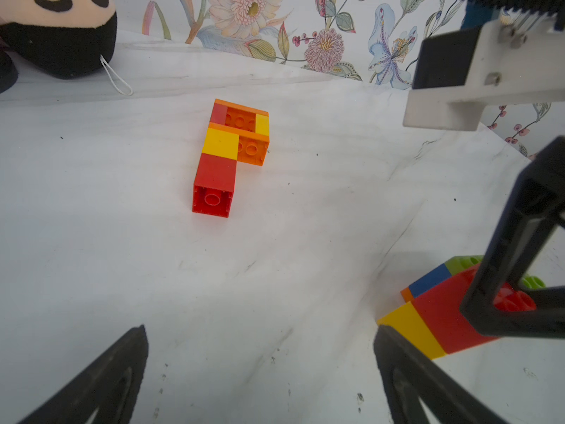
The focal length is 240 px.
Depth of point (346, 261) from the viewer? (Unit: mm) 222 mm.
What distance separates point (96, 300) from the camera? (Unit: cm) 13.8 cm.
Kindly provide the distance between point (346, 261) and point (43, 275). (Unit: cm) 22.3 cm.
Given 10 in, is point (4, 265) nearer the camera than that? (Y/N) Y.
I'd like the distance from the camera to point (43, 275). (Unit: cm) 13.5 cm.
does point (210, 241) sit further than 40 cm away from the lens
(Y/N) N.
